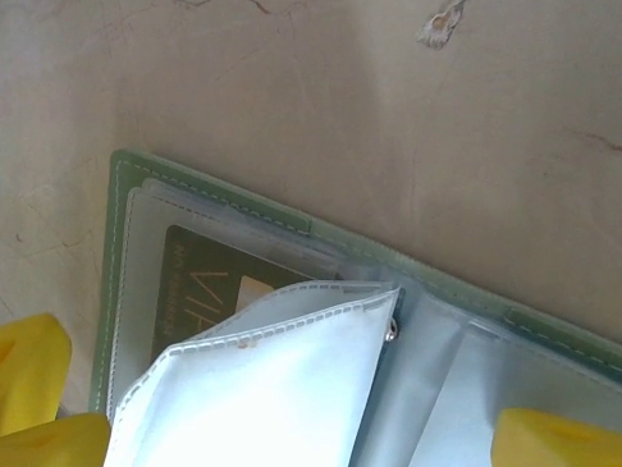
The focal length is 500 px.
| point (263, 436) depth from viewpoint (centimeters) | 9.8 |
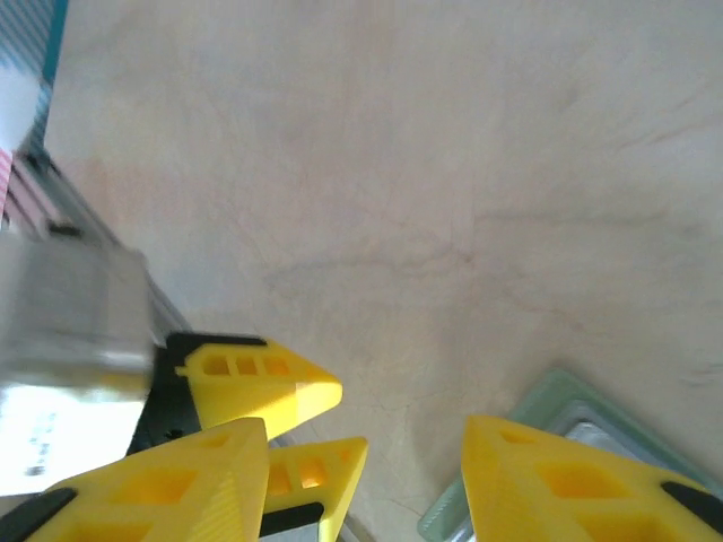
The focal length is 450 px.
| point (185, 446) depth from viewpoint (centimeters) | 7.7 |
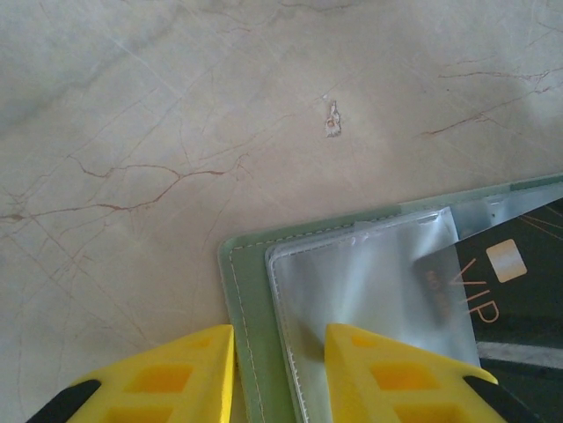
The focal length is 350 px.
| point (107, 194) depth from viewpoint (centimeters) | 9.0 |
